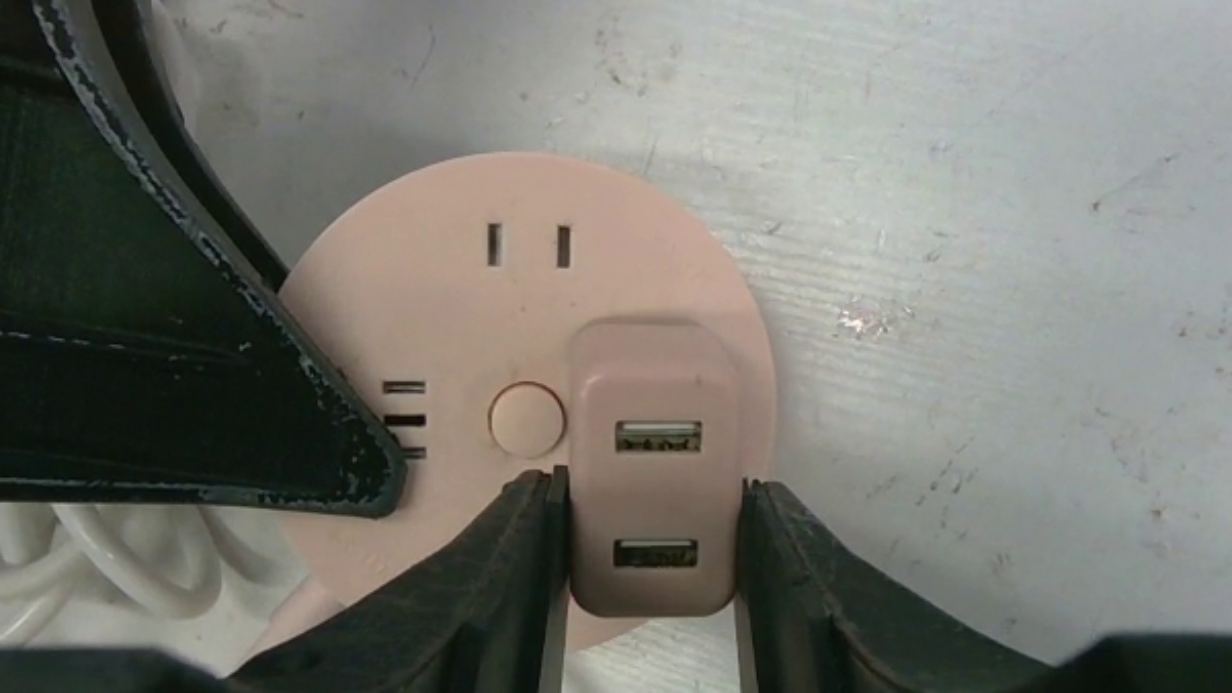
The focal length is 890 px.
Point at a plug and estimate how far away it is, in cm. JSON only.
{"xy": [652, 394], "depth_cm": 13.6}
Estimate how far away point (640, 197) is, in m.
0.168
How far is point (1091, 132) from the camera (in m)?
0.197
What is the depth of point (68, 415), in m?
0.137
